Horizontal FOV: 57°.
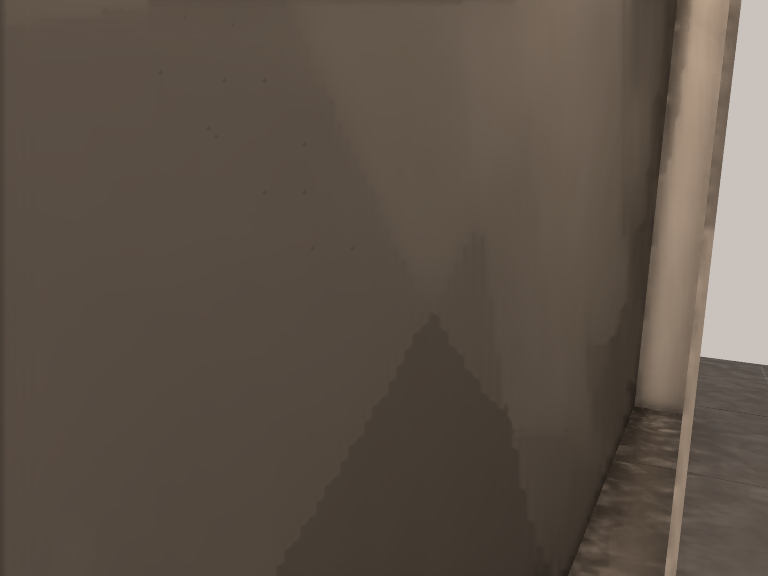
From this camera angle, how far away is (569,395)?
0.675 meters

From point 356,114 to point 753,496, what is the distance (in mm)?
1112

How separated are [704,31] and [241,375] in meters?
1.577

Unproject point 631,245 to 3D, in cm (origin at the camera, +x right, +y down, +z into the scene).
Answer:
(38.6, -6.6, 110.7)

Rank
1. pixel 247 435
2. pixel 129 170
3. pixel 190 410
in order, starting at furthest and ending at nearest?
pixel 247 435 → pixel 190 410 → pixel 129 170

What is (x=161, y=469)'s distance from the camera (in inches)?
5.95

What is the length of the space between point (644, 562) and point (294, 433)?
31.10 inches

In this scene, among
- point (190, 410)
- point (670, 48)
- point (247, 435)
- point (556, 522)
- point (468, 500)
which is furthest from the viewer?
point (670, 48)

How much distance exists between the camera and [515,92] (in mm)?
382

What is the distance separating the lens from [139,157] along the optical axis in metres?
0.136

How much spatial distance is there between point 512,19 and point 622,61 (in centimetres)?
47.1

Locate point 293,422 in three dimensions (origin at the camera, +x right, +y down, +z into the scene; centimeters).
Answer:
(-2.6, 3.8, 20.0)

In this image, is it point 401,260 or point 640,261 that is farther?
point 640,261

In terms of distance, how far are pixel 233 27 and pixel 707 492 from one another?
114.1 centimetres

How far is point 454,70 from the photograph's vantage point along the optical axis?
0.291 meters

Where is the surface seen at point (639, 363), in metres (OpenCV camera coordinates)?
(0.567, 0.168, 1.576)

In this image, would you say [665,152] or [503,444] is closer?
[503,444]

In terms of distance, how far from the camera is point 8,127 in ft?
0.361

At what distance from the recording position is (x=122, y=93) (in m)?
0.130

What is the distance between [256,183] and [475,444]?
0.250 m

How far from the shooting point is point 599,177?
0.707 metres

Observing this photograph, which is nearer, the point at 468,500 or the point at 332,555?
the point at 332,555

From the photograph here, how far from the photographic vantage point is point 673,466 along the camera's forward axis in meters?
1.204
